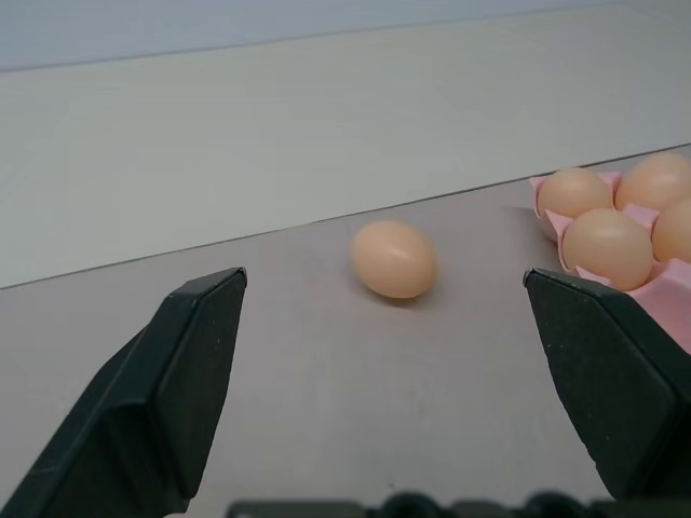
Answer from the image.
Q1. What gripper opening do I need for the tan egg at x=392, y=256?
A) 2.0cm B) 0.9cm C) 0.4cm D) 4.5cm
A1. D)

